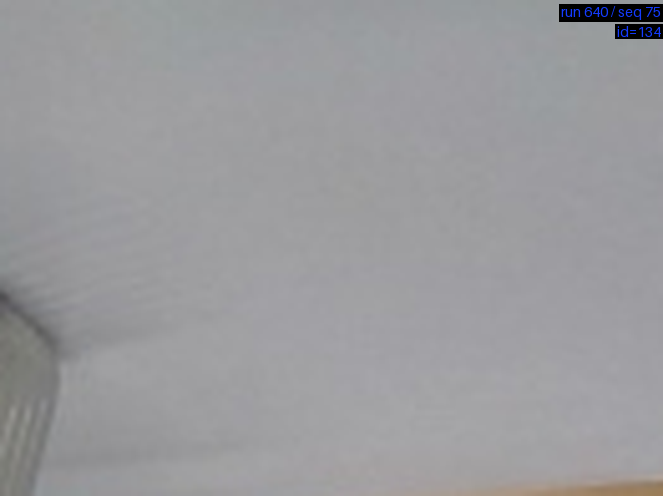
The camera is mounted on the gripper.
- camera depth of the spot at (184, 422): 42.2 centimeters.
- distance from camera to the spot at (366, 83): 25.7 centimeters.
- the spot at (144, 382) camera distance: 39.7 centimeters.
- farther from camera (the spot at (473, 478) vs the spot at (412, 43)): The spot at (473, 478).
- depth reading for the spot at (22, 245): 33.4 centimeters.
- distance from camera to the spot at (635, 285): 30.6 centimeters.
